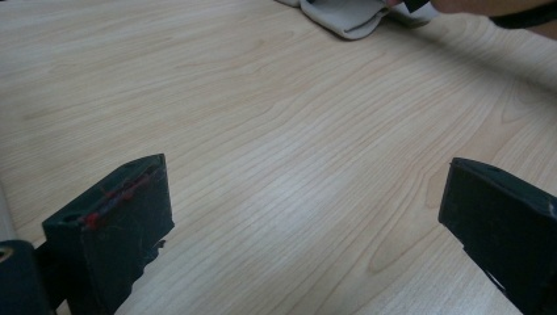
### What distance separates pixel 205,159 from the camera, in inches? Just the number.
7.2

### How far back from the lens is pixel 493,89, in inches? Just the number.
10.4

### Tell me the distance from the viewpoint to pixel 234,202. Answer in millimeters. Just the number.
163

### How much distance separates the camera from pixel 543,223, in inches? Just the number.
2.4

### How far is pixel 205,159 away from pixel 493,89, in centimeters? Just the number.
26.9

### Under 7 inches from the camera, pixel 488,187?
Yes.

